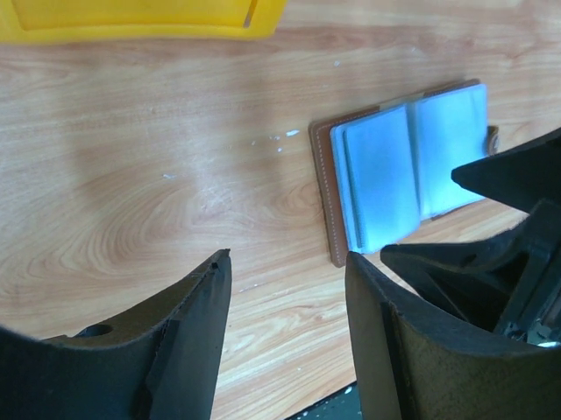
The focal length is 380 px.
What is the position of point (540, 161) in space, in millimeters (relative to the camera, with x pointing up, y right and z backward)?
(28, 147, -209)

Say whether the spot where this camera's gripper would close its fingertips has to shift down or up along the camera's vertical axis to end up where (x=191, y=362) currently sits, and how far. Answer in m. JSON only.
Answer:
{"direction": "down", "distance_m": 0.017}

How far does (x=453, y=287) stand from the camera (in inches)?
7.33

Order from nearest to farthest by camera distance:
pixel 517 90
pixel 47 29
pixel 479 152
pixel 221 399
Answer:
1. pixel 47 29
2. pixel 221 399
3. pixel 479 152
4. pixel 517 90

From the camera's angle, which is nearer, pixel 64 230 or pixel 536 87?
pixel 64 230

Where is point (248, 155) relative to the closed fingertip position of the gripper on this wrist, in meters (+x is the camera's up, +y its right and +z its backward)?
(0.051, -0.022, -0.077)

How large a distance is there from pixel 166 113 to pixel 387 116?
144 millimetres

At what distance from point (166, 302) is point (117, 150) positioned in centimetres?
12.4

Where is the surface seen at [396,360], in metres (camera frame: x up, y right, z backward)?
(-0.031, 0.024, -0.076)

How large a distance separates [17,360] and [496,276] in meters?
0.16

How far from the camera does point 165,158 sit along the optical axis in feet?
0.67

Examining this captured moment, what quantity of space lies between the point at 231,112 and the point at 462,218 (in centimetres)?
23.7

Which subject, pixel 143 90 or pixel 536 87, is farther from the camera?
pixel 536 87

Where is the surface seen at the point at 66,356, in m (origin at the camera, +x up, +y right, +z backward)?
(-0.016, -0.024, -0.042)

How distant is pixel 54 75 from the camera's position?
17.2 cm

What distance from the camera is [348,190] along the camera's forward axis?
0.25 meters

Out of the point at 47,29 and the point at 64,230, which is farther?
the point at 64,230

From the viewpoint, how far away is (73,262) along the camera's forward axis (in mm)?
192

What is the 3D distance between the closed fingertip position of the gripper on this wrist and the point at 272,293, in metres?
0.11

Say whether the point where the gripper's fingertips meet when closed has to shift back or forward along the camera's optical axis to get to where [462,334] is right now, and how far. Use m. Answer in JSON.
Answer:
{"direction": "back", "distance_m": 0.078}

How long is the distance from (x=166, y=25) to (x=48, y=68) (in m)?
0.06

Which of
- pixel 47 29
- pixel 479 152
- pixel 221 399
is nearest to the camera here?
pixel 47 29

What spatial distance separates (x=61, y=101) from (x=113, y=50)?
34 mm

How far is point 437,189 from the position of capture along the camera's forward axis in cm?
29.5

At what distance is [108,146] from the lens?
18.9 cm

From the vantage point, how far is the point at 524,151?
8.34 inches

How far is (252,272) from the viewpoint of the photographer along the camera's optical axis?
0.24 m
